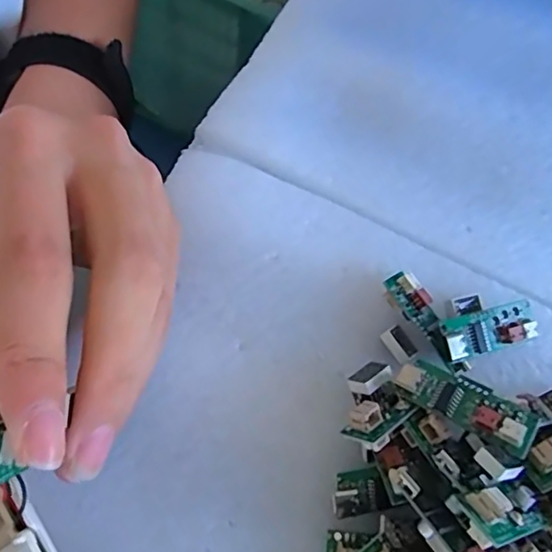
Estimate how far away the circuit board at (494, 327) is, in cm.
19.3
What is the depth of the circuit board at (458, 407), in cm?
17.1
